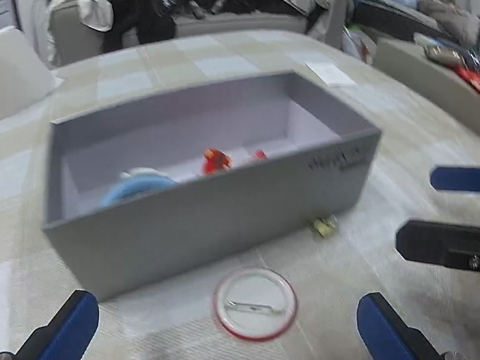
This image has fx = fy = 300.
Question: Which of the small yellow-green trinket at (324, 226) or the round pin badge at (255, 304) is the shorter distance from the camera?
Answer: The round pin badge.

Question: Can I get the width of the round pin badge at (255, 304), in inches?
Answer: Close to 1.7 inches.

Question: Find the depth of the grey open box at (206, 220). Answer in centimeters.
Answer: Its depth is about 14.3 centimeters.

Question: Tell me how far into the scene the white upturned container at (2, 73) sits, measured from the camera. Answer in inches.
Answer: It's roughly 11.5 inches from the lens.

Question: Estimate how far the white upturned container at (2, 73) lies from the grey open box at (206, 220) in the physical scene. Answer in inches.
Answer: Looks like 14.8 inches.

